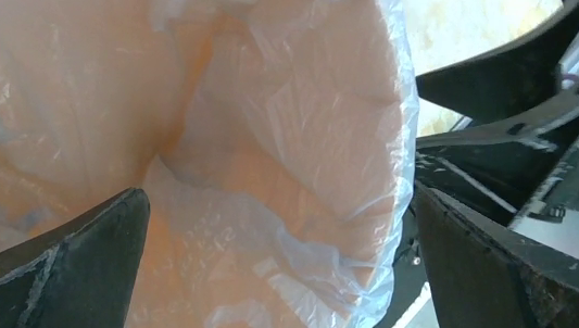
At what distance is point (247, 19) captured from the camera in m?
0.23

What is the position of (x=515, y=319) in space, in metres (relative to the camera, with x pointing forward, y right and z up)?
(0.088, 0.041, -0.029)

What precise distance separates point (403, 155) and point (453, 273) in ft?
0.24

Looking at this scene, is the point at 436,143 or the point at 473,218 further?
the point at 436,143

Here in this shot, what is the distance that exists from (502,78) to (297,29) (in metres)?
0.16

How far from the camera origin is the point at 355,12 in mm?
184

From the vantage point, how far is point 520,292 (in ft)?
0.28

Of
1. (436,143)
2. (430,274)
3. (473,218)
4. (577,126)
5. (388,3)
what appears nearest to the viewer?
(473,218)

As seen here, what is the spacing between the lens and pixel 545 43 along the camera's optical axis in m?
0.28

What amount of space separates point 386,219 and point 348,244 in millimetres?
20

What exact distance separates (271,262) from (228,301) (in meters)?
0.03

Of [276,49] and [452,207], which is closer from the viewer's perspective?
[452,207]

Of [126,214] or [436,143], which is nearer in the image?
[126,214]

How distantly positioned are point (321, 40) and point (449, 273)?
11.8 centimetres

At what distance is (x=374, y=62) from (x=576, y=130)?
0.311ft

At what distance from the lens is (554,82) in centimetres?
28.9

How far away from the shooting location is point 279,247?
0.22 m

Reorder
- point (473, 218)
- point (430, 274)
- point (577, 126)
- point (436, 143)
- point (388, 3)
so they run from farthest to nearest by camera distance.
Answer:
point (436, 143), point (577, 126), point (388, 3), point (430, 274), point (473, 218)

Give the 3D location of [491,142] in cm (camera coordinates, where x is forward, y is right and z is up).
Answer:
(22.7, 9.7, 1.0)

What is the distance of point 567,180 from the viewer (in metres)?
0.22

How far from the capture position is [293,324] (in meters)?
0.19

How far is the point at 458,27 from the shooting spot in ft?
1.68

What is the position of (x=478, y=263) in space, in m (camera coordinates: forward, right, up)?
(0.104, 0.041, -0.022)
